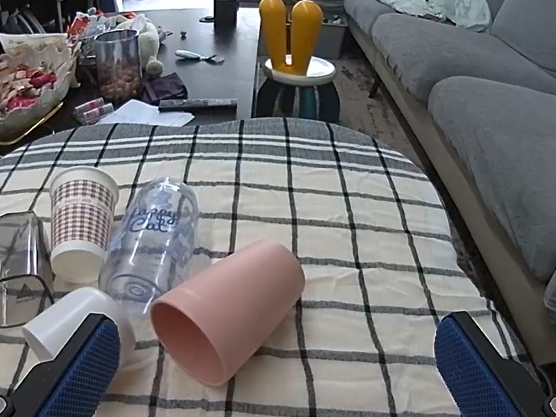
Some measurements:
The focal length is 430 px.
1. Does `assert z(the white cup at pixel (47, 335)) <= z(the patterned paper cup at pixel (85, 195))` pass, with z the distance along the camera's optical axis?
Yes.
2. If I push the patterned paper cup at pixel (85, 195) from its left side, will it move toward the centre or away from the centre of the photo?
Toward the centre.
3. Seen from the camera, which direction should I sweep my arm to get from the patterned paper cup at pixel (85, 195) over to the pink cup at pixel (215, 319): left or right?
Right.
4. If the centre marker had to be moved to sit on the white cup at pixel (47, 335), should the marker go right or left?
Left.
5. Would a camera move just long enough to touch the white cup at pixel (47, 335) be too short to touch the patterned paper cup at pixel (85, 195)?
Yes.
